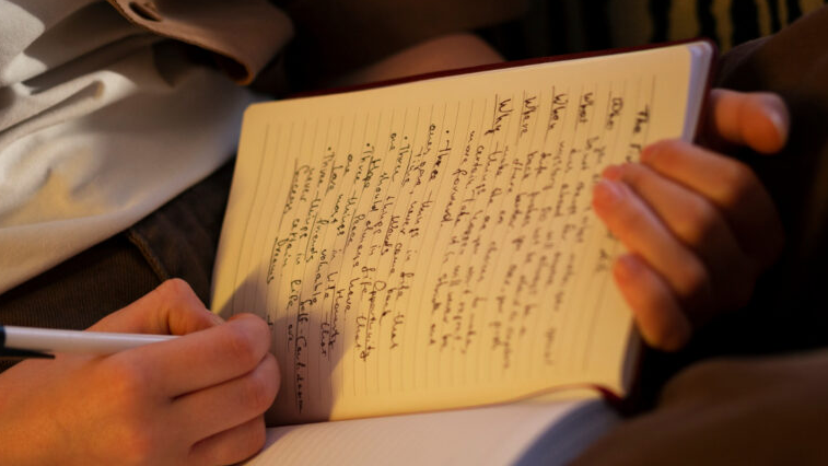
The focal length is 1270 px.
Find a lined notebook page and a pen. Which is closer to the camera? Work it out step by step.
Lined notebook page: at (442, 231), depth ≈ 50.6 cm
Pen: at (14, 339), depth ≈ 44.4 cm
Depths: 44.4 < 50.6
Closer to the camera: pen
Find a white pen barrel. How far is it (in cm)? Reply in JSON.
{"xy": [76, 340], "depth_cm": 47.0}
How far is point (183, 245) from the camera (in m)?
0.585
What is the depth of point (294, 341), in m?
0.527
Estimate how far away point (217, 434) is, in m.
0.502
